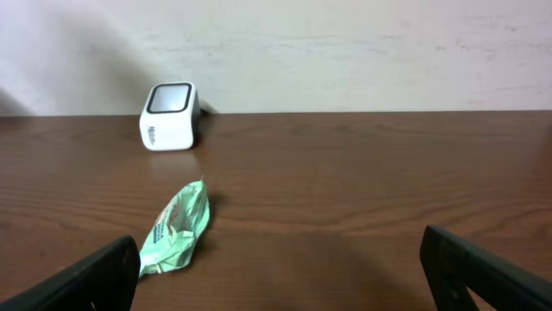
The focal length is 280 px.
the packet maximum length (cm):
10.3
